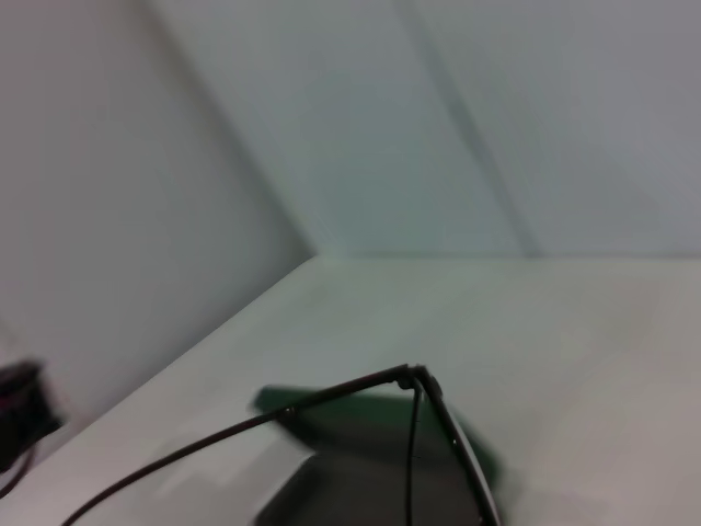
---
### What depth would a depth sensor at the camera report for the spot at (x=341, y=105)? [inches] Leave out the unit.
25.6

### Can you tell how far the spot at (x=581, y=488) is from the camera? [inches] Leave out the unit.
13.5

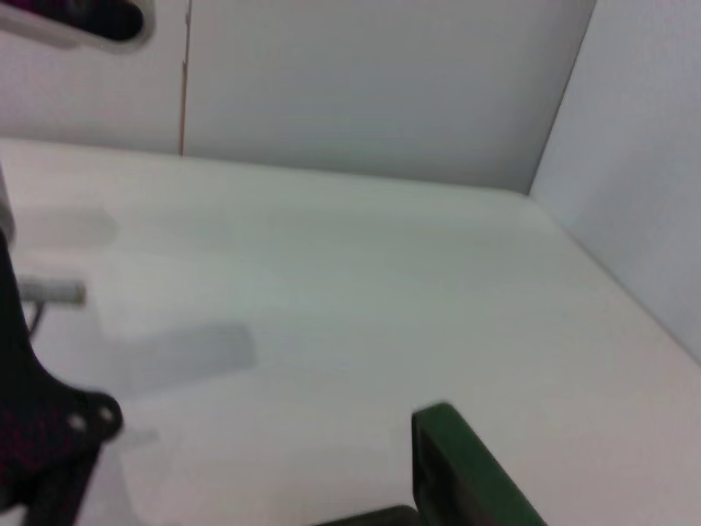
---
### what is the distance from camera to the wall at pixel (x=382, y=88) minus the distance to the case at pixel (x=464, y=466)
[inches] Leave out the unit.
15.4

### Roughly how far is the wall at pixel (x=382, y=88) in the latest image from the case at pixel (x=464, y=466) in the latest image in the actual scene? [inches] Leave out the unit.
18.3

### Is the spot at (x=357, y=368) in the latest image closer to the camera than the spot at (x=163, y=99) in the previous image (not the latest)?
yes

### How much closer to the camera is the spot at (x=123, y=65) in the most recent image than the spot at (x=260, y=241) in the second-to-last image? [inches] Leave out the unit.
12.9

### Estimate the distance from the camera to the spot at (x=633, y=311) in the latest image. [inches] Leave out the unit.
21.5

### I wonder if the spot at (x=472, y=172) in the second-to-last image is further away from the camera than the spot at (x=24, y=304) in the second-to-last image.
no

